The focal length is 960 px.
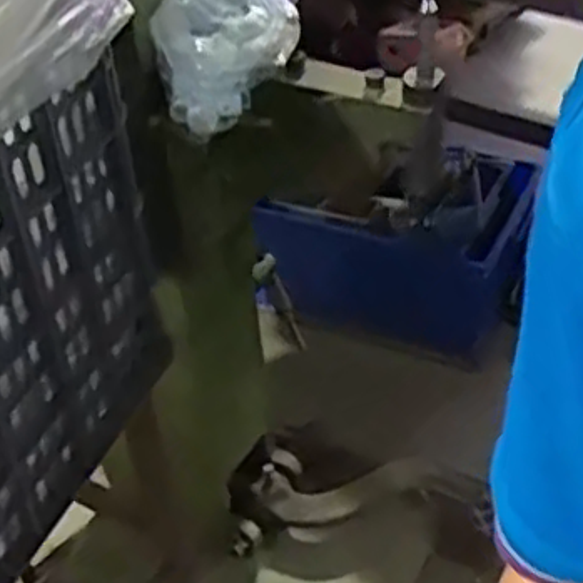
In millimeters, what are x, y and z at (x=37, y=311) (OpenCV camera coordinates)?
(-198, 16, 765)

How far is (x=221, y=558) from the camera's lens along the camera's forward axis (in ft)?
4.857

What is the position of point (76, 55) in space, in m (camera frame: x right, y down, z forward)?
(-0.148, -0.162, 0.688)

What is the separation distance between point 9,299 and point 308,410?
0.962 metres

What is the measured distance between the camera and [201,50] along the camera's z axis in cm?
92.6

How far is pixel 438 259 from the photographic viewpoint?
6.004ft

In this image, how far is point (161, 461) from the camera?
134.0cm

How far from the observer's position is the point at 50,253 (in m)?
0.768

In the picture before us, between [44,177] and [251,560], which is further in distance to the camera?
[251,560]

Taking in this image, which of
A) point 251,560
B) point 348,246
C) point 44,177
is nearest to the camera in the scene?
point 44,177

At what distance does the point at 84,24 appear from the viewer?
68.8cm

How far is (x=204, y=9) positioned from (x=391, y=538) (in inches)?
35.41

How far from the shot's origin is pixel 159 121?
982mm

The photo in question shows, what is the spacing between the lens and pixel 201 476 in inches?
56.60

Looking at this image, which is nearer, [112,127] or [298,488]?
[112,127]

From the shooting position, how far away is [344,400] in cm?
167.9

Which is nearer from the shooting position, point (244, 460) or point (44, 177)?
point (44, 177)

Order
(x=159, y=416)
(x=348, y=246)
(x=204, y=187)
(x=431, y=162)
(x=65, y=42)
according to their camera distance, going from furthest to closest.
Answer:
(x=348, y=246)
(x=159, y=416)
(x=204, y=187)
(x=431, y=162)
(x=65, y=42)

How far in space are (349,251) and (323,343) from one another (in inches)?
7.44

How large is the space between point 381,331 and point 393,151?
884 millimetres

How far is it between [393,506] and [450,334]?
1.352ft

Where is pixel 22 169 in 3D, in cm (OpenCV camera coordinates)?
(-19.4, -8.8, 71.7)

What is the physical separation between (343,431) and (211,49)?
0.890 m
